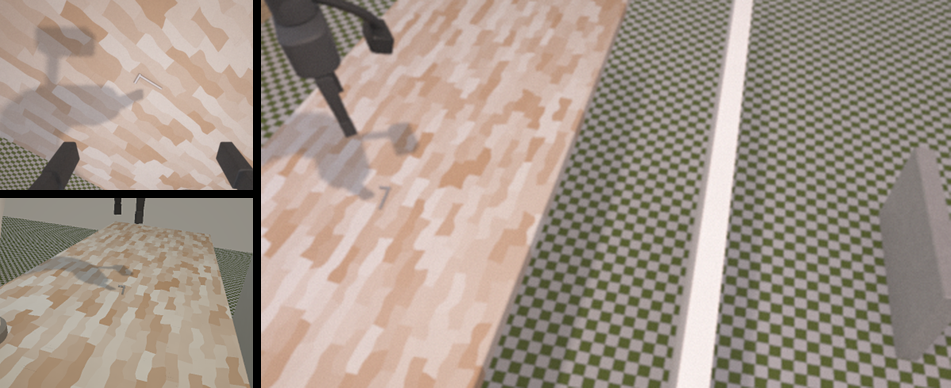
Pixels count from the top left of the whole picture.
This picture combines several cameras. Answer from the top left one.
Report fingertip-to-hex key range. 173 millimetres
